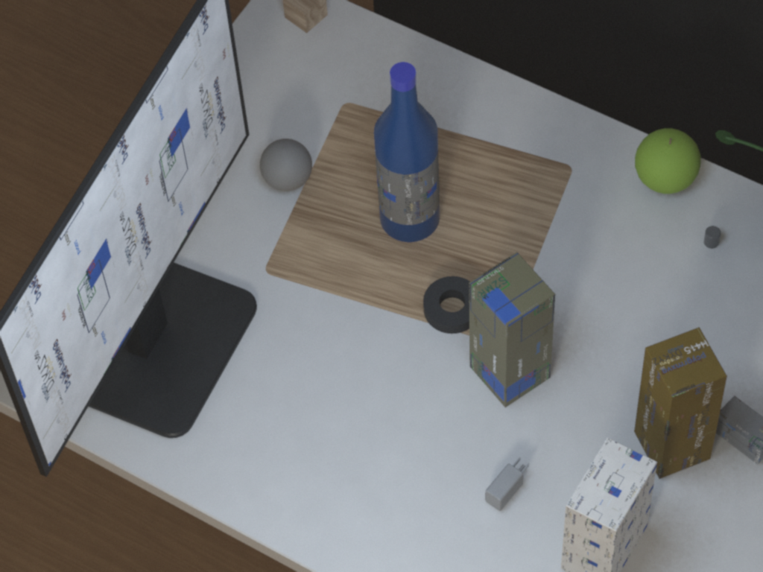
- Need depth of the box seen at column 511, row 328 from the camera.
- 2.43 m.
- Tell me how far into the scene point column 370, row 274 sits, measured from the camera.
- 2.69 m.
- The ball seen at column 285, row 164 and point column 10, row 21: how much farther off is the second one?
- 1.02 m.
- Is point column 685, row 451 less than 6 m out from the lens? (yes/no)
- Yes.
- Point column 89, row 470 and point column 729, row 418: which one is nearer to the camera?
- Point column 729, row 418.
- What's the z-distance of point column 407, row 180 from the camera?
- 2.59 m.
